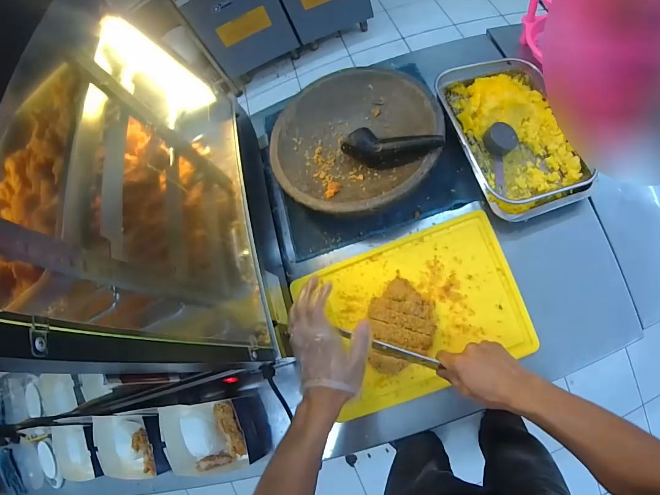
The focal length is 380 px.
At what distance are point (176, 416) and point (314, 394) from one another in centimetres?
34.2

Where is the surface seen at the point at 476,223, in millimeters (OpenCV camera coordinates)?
(236, -43, 581)

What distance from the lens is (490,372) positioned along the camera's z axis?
0.414 meters

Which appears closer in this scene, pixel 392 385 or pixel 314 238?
pixel 392 385

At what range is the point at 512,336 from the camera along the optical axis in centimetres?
50.3

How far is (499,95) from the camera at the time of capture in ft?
1.853

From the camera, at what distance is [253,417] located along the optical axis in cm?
59.1

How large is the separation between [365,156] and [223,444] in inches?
21.97

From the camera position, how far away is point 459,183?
0.600m

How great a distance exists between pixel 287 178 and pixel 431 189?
24.4 cm

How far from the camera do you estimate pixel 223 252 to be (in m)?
0.502

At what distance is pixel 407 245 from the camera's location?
23.57 inches

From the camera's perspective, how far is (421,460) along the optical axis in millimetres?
724

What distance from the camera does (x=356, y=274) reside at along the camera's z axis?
611mm

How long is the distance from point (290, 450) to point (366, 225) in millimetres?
381

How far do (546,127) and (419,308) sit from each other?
15.40 inches

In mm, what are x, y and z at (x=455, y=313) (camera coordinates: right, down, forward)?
(190, 101, 545)

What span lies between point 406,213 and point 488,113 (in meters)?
0.229

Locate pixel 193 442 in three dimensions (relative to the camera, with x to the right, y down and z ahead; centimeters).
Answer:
(-27.2, 34.2, 59.6)

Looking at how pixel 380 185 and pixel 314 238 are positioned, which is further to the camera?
pixel 314 238
